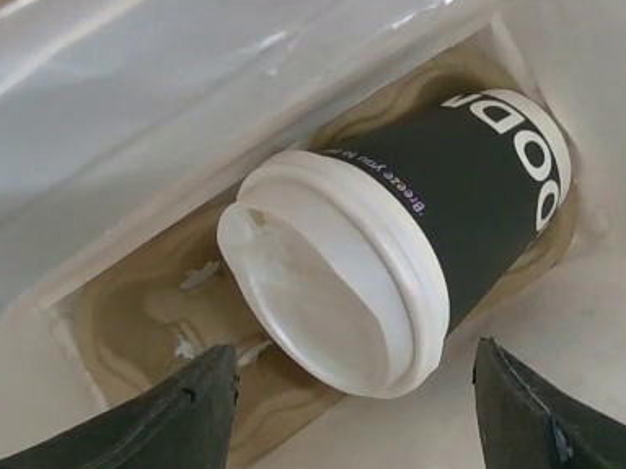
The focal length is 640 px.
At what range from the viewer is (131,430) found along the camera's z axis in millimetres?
92

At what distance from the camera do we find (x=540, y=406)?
98 millimetres

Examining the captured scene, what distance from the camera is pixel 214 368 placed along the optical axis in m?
0.128

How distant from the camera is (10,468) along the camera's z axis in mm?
79

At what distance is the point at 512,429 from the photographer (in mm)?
109

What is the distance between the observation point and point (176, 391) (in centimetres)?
11.0

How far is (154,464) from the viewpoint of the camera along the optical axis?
0.091 m

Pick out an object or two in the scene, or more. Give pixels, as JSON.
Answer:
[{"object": "takeout coffee", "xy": [409, 245]}, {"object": "brown cardboard carrier", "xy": [149, 318]}]
